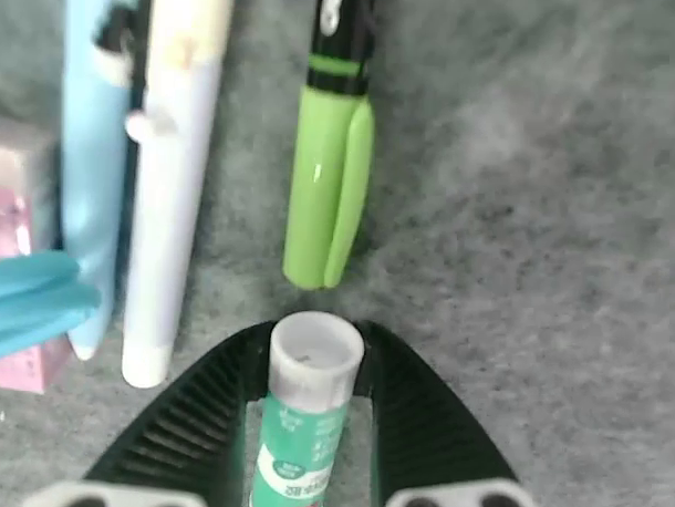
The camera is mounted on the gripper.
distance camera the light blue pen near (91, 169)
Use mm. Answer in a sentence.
The light blue pen near (91, 169) sits about 98 millimetres away.

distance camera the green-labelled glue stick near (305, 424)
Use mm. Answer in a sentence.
The green-labelled glue stick near (305, 424) sits about 111 millimetres away.

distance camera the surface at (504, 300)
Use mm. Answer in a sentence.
The surface at (504, 300) sits about 115 millimetres away.

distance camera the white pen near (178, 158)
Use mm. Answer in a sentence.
The white pen near (178, 158) sits about 94 millimetres away.

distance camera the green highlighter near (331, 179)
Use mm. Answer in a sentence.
The green highlighter near (331, 179) sits about 94 millimetres away.

